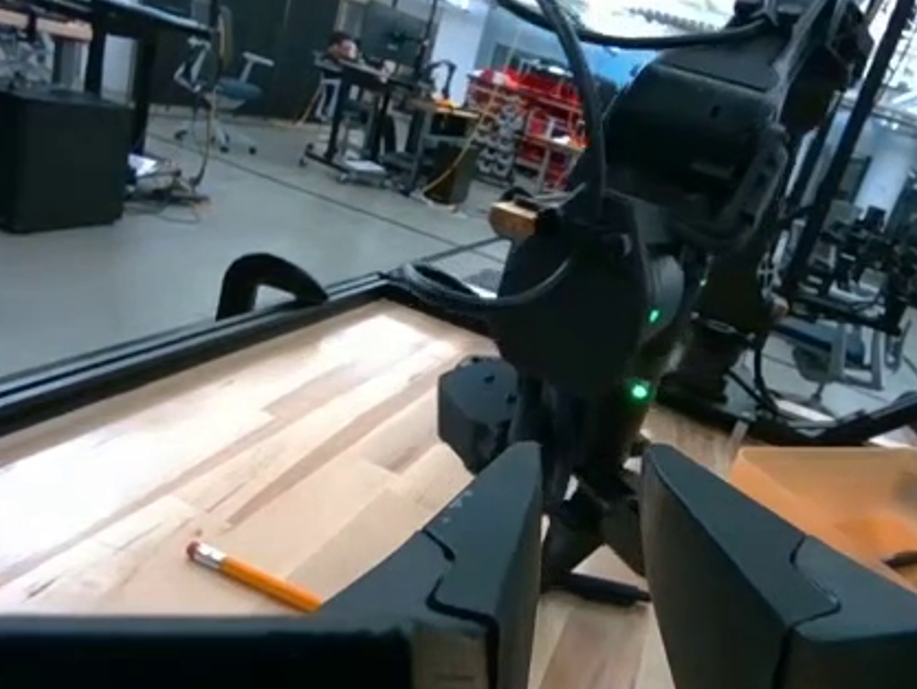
the pencil at [207, 555] position wrt fingertips: 172 mm left / 153 mm down / 194 mm forward
